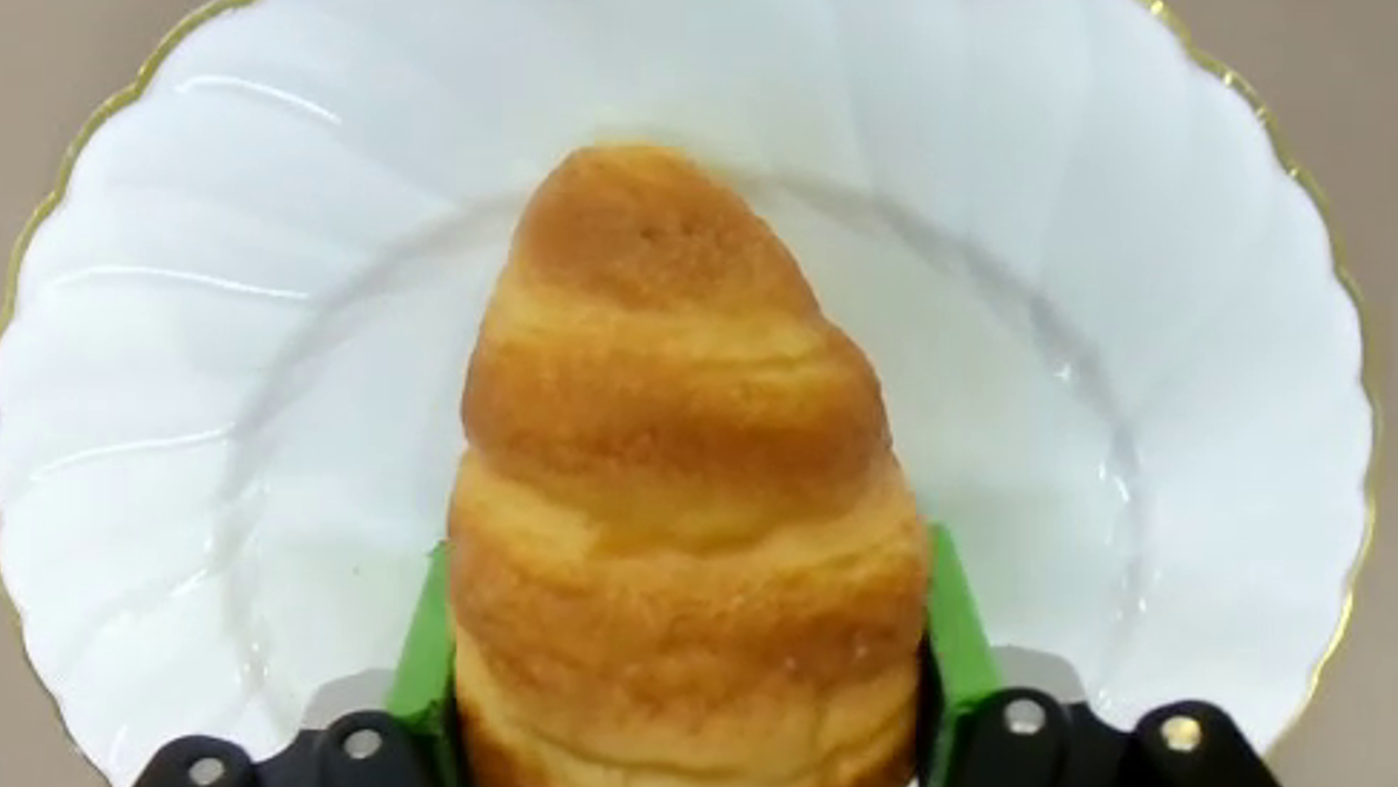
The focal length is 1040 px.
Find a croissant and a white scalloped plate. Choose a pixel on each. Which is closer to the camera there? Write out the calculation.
Croissant: at (681, 544), depth ~ 10.5 cm
White scalloped plate: at (236, 311), depth ~ 13.2 cm
Depths: 10.5 < 13.2
Closer: croissant
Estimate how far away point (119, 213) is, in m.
0.126
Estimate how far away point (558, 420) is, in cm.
10.6
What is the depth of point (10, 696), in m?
0.178
